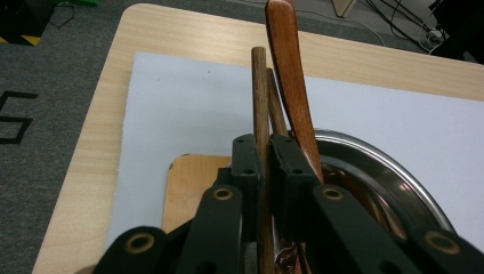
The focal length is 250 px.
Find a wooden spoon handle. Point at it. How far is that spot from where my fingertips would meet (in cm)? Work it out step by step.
Where the fingertips would meet: at (262, 153), depth ≈ 11.4 cm
Wooden spoon handle: at (288, 63), depth ≈ 11.2 cm
Ahead = object depth - fingertip depth = 11.2 - 11.4 = -0.2 cm
Right of the fingertips ≈ 1.2 cm
Down from the fingertips ≈ -4.1 cm
Distance = sqrt(ahead^2 + right^2 + down^2) = sqrt((-0.2)^2 + 1.2^2 + (-4.1)^2) = 4.3 cm
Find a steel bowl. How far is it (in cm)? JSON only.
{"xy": [377, 156], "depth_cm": 14.0}
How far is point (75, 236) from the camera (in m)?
0.152
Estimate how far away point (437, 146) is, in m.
0.227
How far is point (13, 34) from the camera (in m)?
0.952
